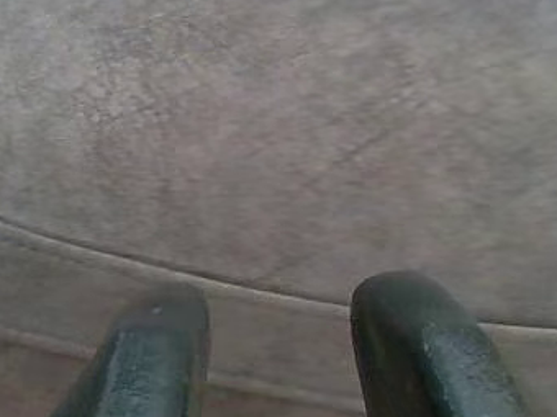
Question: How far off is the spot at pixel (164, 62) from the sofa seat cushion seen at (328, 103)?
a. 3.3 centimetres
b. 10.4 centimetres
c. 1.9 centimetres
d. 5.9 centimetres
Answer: d

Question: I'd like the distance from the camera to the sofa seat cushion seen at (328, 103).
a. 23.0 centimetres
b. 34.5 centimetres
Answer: a

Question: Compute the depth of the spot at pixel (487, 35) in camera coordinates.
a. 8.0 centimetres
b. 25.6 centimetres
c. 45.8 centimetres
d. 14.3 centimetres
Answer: b

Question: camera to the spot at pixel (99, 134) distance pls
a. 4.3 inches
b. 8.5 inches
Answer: b

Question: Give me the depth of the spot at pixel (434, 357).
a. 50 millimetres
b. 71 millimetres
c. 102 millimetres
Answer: b

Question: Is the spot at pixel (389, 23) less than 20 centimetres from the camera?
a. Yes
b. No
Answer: b

